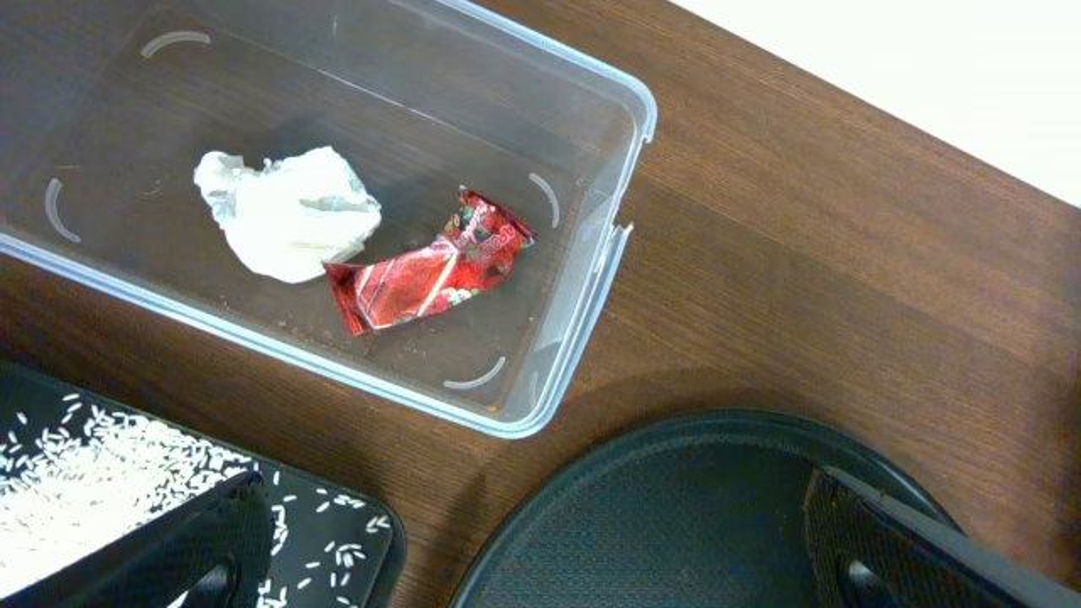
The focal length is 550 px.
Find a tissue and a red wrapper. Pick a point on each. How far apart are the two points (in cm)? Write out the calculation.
Tissue: at (289, 206), depth ~ 29.1 cm
Red wrapper: at (429, 269), depth ~ 29.0 cm
Offset across the image ~ 8.2 cm
Depth offset = 29.1 - 29.0 = 0.1 cm
Distance = sqrt(offset across the image**2 + depth offset**2) = sqrt(8.2**2 + 0.1**2) = 8.2 cm
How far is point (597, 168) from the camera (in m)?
0.339
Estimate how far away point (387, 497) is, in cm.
30.2
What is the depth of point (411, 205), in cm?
34.1
